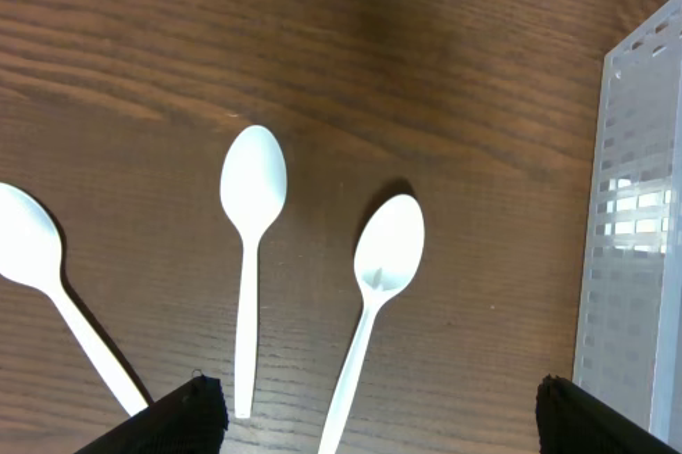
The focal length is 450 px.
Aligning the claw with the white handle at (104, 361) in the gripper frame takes 15.1 cm to the left and 9.8 cm down.
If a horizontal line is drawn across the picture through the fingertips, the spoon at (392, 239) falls above it.
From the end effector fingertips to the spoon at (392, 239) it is 17.3 cm.
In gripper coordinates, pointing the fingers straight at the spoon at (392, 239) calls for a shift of 1.0 cm to the right and 4.2 cm down.
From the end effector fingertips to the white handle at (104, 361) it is 21.9 cm.
